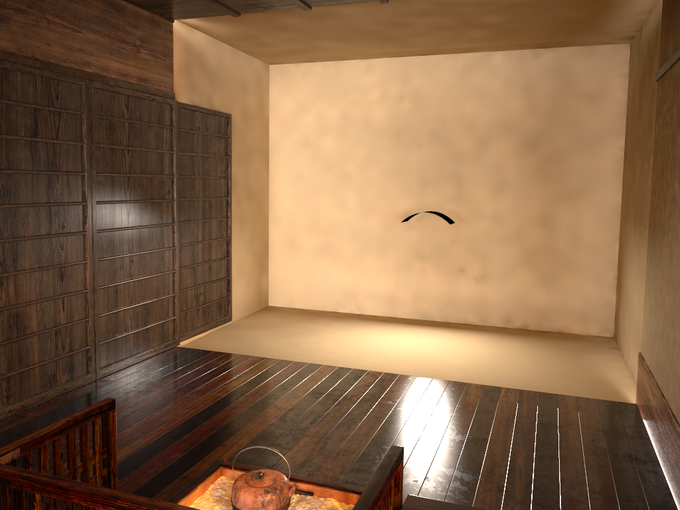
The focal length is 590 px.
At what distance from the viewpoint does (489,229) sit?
5717mm

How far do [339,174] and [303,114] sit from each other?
2.48 feet

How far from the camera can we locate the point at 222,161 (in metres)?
5.52

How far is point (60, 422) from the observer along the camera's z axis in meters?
2.07

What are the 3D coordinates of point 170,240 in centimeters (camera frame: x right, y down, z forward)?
(-136, 2, 474)

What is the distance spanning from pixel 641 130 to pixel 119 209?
389cm

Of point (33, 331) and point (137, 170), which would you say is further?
point (137, 170)

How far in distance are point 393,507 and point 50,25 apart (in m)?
3.27

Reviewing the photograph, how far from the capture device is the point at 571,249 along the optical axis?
18.0ft

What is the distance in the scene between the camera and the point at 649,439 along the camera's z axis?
3186 mm

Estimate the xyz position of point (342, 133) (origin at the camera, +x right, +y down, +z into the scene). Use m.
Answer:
(0.03, -1.09, 6.14)

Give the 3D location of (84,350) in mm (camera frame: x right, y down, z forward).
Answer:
(-1695, 748, 3898)

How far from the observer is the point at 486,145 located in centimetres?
566

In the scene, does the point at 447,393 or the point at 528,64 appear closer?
the point at 447,393

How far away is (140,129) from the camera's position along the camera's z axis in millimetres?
4333

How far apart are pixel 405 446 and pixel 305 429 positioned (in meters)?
0.56

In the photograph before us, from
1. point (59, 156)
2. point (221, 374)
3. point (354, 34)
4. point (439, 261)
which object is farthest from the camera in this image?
point (439, 261)

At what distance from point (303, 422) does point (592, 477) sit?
59.6 inches

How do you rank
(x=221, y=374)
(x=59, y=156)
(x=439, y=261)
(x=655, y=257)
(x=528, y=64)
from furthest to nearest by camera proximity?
(x=439, y=261)
(x=528, y=64)
(x=221, y=374)
(x=59, y=156)
(x=655, y=257)

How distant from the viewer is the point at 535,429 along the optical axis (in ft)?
10.8

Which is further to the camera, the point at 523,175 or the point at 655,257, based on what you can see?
the point at 523,175

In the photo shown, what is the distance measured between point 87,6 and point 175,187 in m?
1.48

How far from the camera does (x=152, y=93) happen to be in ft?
14.4
